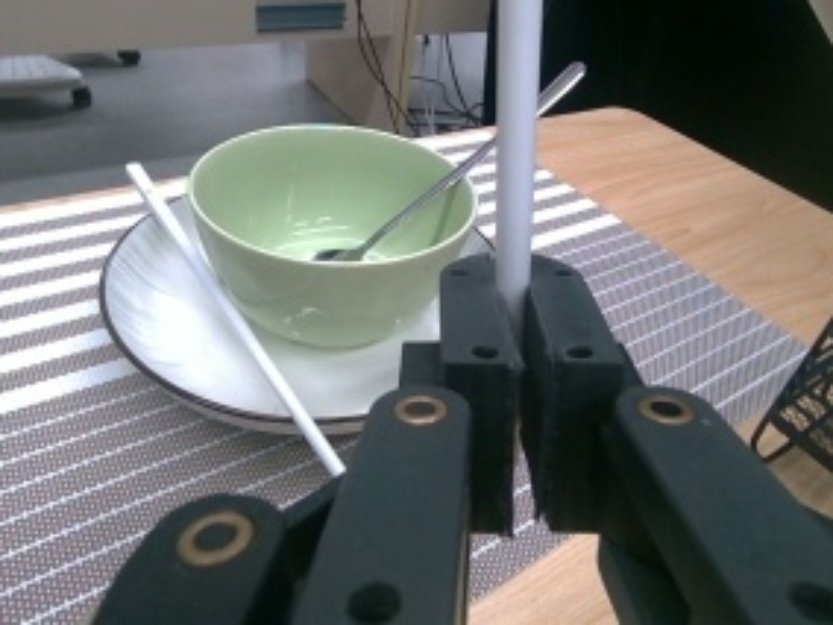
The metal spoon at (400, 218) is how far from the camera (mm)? 295 mm
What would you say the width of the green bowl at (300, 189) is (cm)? 10.1 cm
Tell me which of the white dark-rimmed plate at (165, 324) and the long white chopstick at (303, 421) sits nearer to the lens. the long white chopstick
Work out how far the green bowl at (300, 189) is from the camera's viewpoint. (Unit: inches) 12.4 in
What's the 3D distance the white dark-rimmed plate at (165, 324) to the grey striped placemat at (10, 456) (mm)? 75 mm
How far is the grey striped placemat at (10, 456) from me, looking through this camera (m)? 0.228 m
